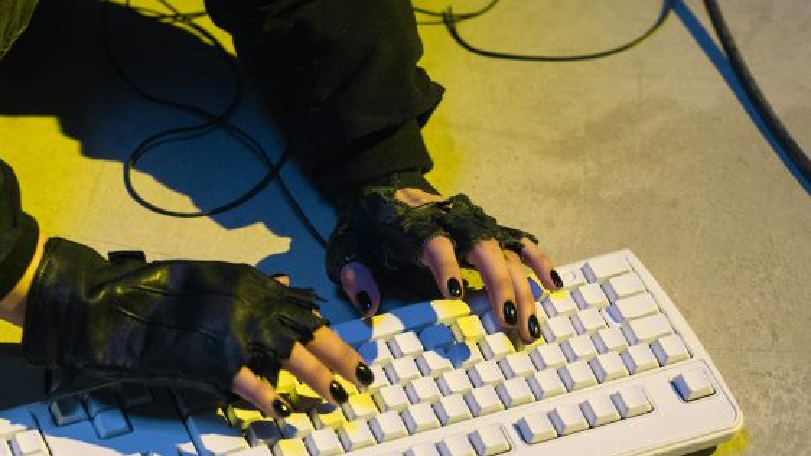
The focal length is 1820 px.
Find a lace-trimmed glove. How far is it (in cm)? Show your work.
Location: (162, 319)
Edges: (29, 308), (321, 325)
Span in the image = √((321 - 29)² + (325 - 308)²) = 292 px
Physical span ≈ 15.5 cm
Distance = focal length × physical span / span in the image = 1820 × 15.5 / 292 = 96.6 cm
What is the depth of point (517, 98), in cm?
119.9
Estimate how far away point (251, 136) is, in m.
1.167
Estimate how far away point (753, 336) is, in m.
1.076
